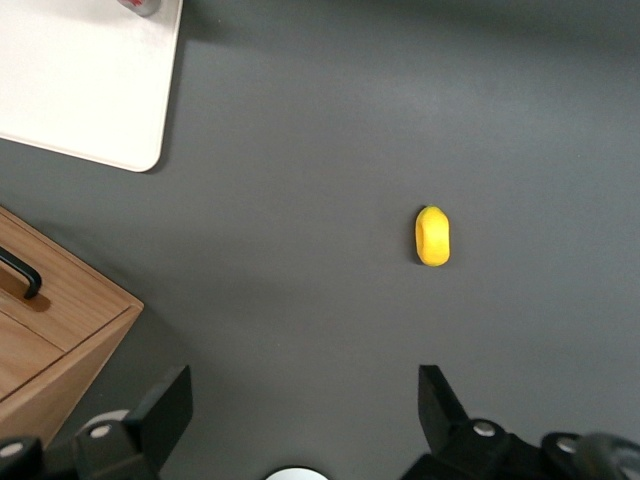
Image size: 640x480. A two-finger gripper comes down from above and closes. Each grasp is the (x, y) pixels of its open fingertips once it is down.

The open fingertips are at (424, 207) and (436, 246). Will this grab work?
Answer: No

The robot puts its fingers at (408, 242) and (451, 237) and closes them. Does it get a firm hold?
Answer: Yes

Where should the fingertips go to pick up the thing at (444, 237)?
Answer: [[409, 236], [451, 233]]

